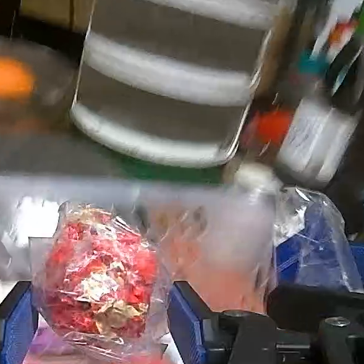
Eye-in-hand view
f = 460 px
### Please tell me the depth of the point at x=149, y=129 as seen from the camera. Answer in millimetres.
569 millimetres.

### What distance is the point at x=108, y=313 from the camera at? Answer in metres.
0.132 metres.

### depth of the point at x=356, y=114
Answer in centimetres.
46.5 centimetres.

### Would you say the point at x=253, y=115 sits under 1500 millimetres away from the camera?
Yes.

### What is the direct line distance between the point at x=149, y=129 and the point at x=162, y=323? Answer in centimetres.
44.6 centimetres.

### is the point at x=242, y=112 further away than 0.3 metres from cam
Yes.

